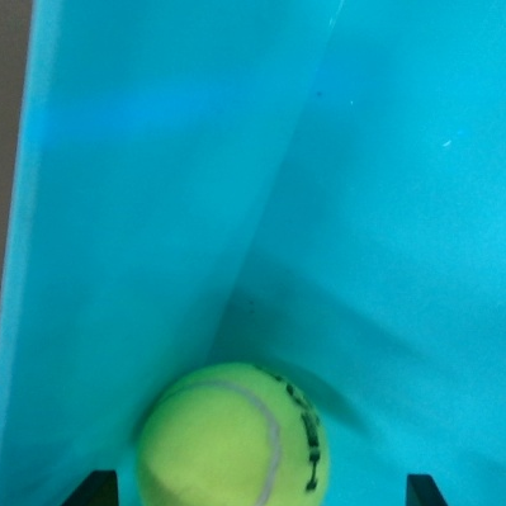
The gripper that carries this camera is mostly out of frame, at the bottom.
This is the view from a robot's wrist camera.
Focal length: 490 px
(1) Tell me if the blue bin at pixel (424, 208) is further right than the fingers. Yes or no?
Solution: Yes
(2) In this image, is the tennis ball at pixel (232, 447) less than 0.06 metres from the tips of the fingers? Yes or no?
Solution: Yes
